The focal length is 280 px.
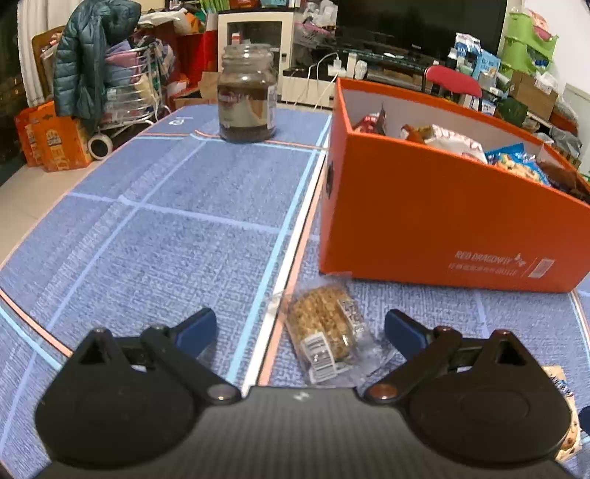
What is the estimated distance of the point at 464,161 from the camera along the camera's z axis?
0.392 ft

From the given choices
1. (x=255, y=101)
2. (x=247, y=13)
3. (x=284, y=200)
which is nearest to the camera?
(x=284, y=200)

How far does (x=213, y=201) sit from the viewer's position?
24.7 centimetres

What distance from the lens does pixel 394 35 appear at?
4.079ft

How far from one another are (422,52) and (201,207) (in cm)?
173.6

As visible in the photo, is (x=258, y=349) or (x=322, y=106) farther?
(x=322, y=106)

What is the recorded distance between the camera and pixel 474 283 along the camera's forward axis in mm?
186

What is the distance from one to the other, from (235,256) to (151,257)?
0.070 meters

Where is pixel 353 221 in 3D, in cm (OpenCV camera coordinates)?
(2.8, -1.3, 15.6)

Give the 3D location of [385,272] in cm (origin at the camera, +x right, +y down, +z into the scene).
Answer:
(5.6, 1.9, 18.4)

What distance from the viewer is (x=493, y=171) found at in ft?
0.392

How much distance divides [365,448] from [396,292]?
5.96 inches

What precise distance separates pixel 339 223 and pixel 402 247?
0.145 feet

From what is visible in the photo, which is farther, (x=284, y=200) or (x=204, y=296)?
(x=284, y=200)

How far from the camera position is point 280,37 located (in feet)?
4.141

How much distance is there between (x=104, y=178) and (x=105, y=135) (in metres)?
1.159

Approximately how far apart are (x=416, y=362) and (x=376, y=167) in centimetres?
9.4

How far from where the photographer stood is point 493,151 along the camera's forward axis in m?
0.199

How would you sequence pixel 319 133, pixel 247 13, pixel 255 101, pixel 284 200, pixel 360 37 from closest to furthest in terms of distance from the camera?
pixel 284 200, pixel 255 101, pixel 319 133, pixel 247 13, pixel 360 37

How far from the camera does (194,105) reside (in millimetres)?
470

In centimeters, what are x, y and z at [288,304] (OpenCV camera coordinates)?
(-0.9, 3.4, 15.1)

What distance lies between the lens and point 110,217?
22.0 centimetres

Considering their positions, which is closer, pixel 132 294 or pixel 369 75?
pixel 132 294
